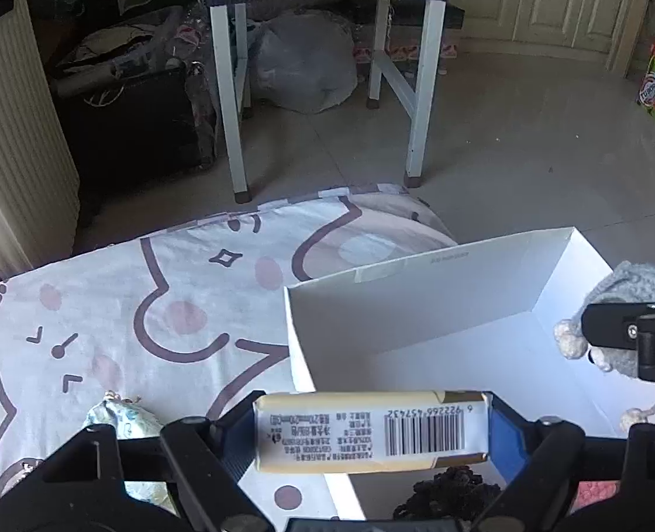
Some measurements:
Q1. Check: the white open box at (x=421, y=304) nearer than 20 centimeters to camera?
A1. no

Q2. what is distance of the cream barcoded packet at (x=371, y=431) to the camera
(in cm) Use a full sentence.
A2. The cream barcoded packet at (x=371, y=431) sits 12 centimeters from the camera.

Q3. Can you tell if the small pale blue pouch at (x=123, y=418) is closer to the camera than the cartoon-print cloth at (x=82, y=328)?
A3. yes

